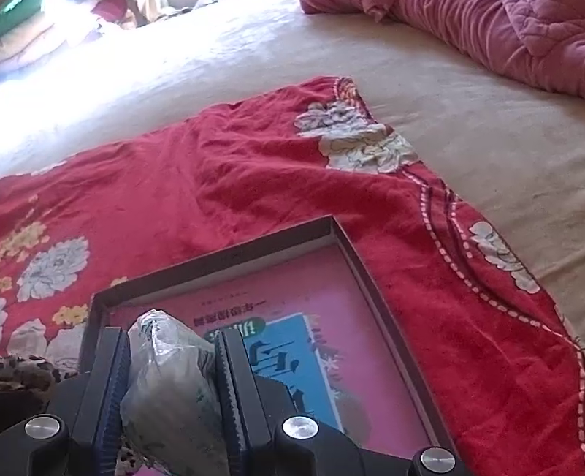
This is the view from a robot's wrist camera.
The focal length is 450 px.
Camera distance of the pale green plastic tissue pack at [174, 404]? 10.7 centimeters.
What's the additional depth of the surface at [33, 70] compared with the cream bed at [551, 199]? 123.6 centimeters.
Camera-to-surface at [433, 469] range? 7.2 centimeters.
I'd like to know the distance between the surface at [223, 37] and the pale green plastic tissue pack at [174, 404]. 116.8 centimeters.
